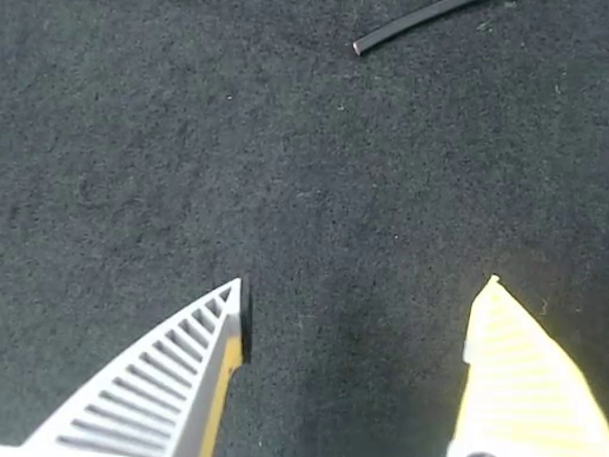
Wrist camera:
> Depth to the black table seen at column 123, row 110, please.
Maybe 182mm.
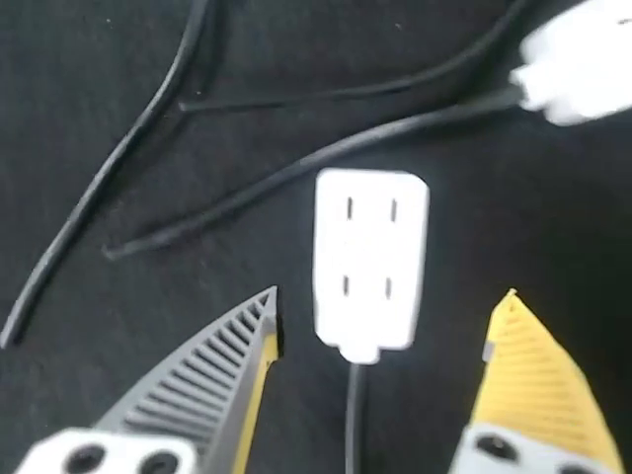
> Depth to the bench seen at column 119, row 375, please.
Maybe 148mm.
